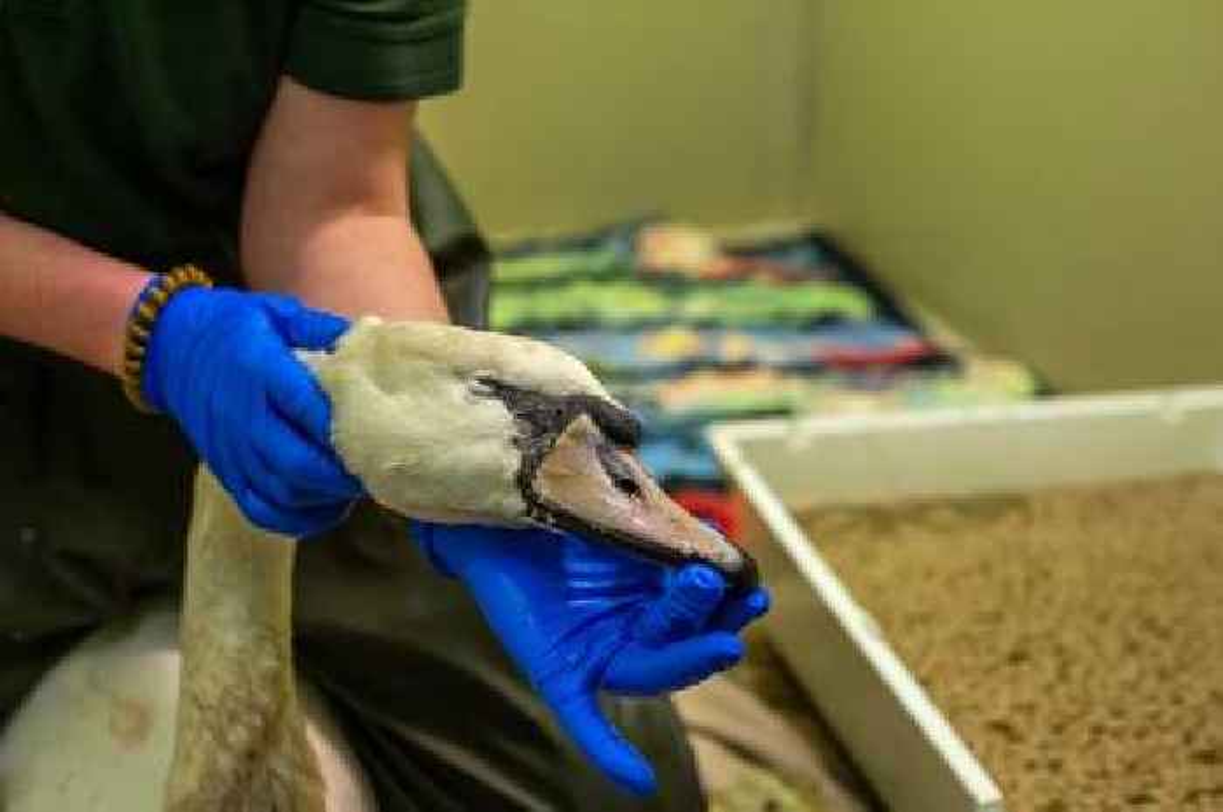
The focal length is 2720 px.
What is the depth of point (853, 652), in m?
1.467
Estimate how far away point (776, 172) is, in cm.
264.5
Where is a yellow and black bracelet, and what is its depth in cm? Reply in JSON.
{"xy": [147, 322], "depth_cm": 111.9}
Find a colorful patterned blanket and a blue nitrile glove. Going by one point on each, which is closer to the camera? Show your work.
Colorful patterned blanket: at (732, 332), depth ≈ 225.3 cm
Blue nitrile glove: at (594, 624), depth ≈ 98.3 cm
Compare the depths: 98.3 < 225.3
Closer to the camera: blue nitrile glove
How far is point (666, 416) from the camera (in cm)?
204.6
